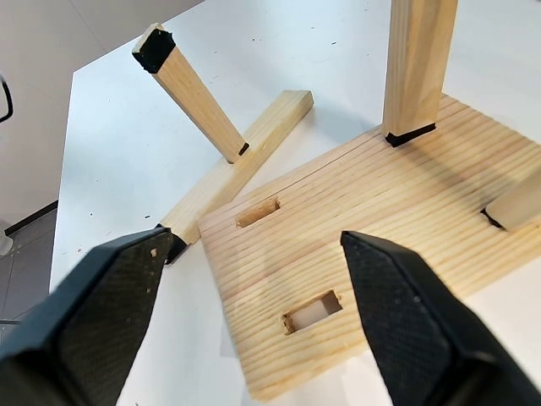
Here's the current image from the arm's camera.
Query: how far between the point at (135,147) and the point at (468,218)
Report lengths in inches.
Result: 14
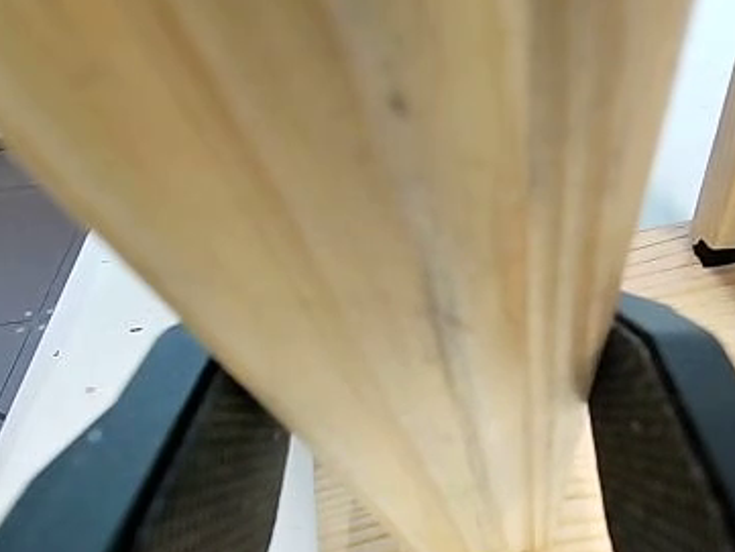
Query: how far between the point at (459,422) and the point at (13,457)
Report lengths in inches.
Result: 9
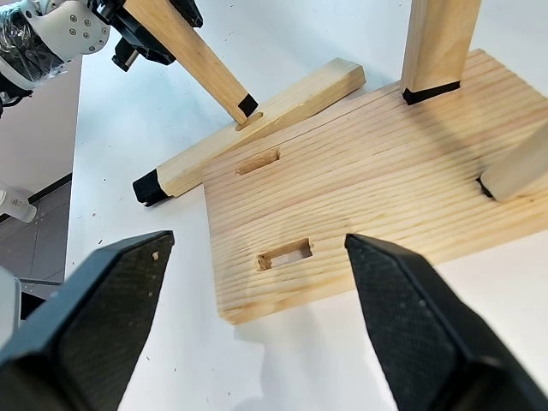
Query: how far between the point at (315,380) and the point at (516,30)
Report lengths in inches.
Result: 13
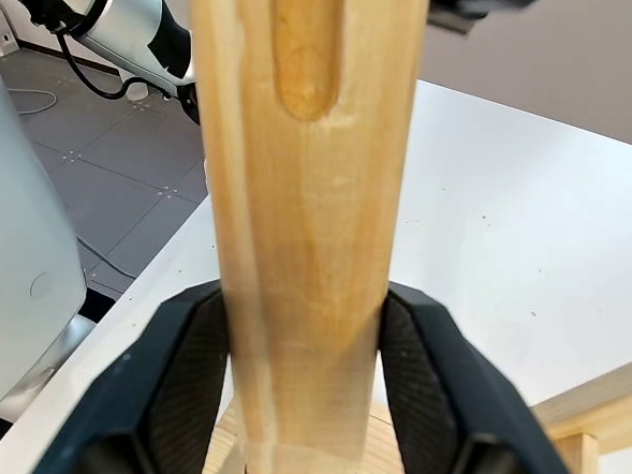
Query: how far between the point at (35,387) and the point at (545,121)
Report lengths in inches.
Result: 33
